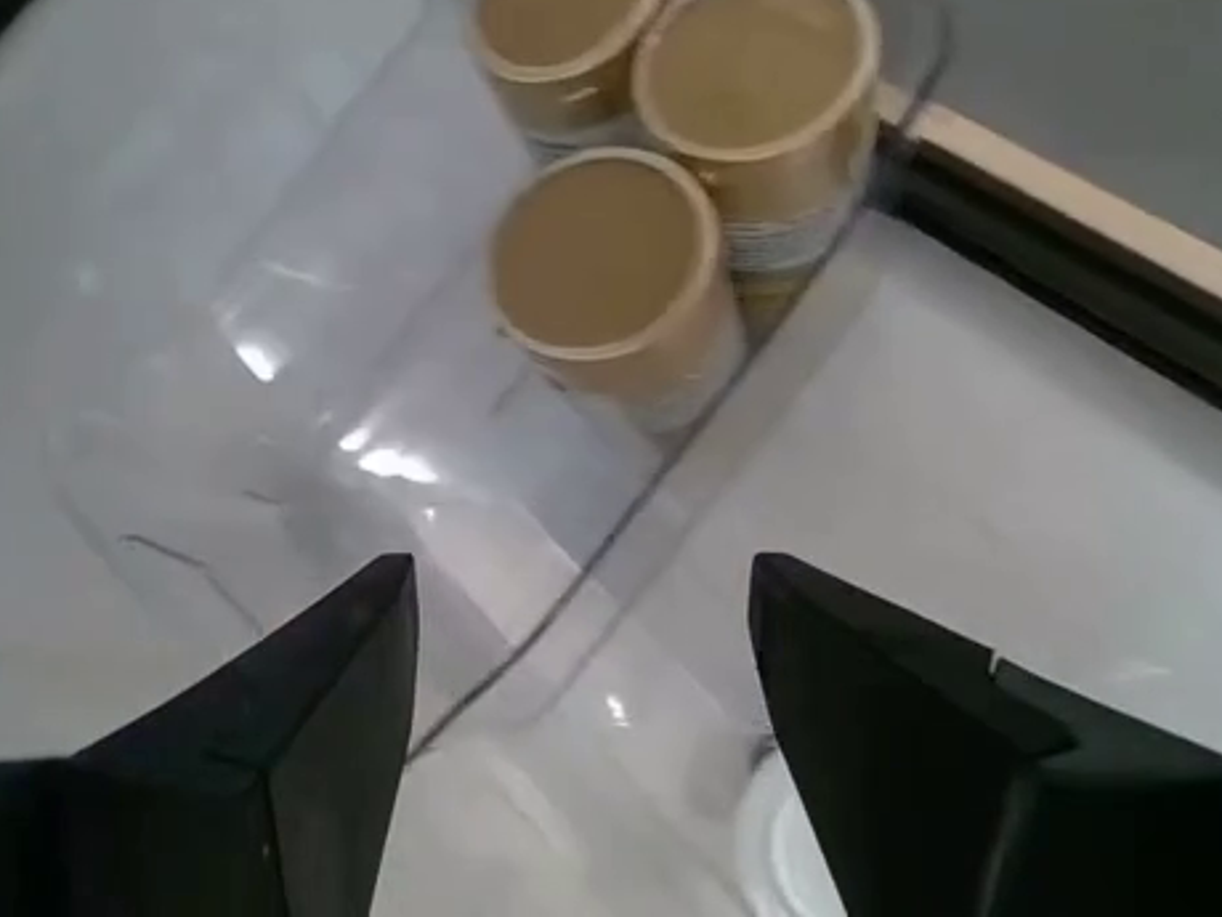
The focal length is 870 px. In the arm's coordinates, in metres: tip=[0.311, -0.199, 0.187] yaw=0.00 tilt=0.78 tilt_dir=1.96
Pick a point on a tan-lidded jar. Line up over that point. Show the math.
Tan-lidded jar: at (612, 291)
Where the gripper would land: (748, 690)
Offset right in the picture ~ -0.013 m
Offset up in the picture ~ 0.086 m
Picture right, in the arm's axes = (cos(yaw), sin(yaw)) = (cos(0.00), sin(0.00)) = (1.000, 0.000)
Picture up, in the arm's axes = (-sin(yaw), cos(yaw)) = (0.000, 1.000)
Move = offset right * picture right + offset up * picture up = -0.013 * (1.000, 0.000) + 0.086 * (0.000, 1.000) = (-0.013, 0.086) m
Goal = tip + move = (0.311, -0.199) + (-0.013, 0.086) = (0.298, -0.113) m
Length of the move = sqrt((-0.013)**2 + 0.086**2) = 0.087 m
Lined up already (within 0.02 m)? 0.087 >= 0.02, so no
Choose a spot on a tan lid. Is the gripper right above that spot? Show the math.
Tan lid: at (758, 54)
Where the gripper would land: (748, 690)
Offset right in the picture ~ 0.027 m
Offset up in the picture ~ 0.143 m
Picture right, in the arm's axes = (cos(yaw), sin(yaw)) = (cos(0.00), sin(0.00)) = (1.000, 0.000)
Picture up, in the arm's axes = (-sin(yaw), cos(yaw)) = (0.000, 1.000)
Move = offset right * picture right + offset up * picture up = 0.027 * (1.000, 0.000) + 0.143 * (0.000, 1.000) = (0.027, 0.143) m
Goal = tip + move = (0.311, -0.199) + (0.027, 0.143) = (0.338, -0.056) m
Length of the move = sqrt(0.027**2 + 0.143**2) = 0.146 m
Lined up (within 0.02 m)? 0.146 >= 0.02, so no
